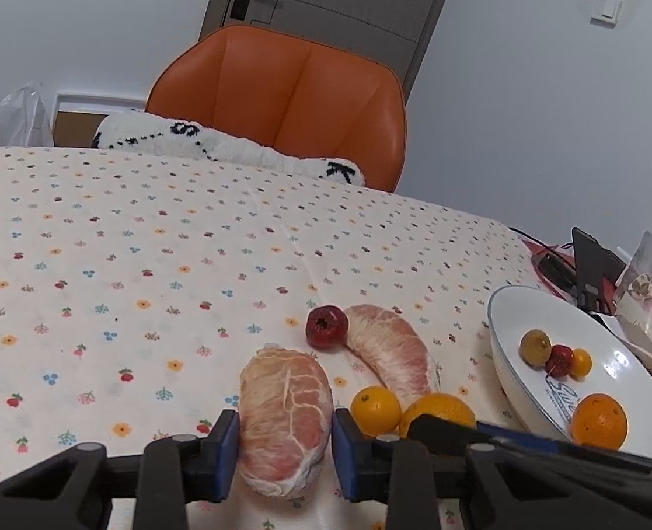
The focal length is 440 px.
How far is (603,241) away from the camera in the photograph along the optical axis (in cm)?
92.8

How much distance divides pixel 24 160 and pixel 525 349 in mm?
474

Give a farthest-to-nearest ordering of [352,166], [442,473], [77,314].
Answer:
1. [352,166]
2. [77,314]
3. [442,473]

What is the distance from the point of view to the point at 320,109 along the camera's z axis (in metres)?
0.777

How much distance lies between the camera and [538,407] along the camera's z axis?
0.208 meters

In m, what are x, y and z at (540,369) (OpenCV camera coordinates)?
(0.172, 0.077, 0.306)

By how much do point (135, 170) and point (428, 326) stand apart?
0.299 metres

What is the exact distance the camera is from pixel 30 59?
1.187m

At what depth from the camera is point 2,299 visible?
0.192 metres

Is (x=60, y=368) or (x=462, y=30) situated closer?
(x=60, y=368)

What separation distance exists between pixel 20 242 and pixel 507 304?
355 millimetres

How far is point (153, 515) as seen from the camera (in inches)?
2.45

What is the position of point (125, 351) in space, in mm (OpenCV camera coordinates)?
(-100, 42, 197)

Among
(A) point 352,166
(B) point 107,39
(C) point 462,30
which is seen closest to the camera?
(A) point 352,166

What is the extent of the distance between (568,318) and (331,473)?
0.913ft

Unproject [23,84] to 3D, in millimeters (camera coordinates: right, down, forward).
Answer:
(-1090, -718, 1226)

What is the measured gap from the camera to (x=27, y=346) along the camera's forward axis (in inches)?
6.87

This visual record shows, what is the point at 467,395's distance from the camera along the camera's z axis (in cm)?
25.8

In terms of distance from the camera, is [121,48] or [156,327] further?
[121,48]

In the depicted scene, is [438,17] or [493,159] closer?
[493,159]

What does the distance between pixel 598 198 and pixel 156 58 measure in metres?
1.494

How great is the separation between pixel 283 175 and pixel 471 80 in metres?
1.228

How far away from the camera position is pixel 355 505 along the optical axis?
0.549 ft
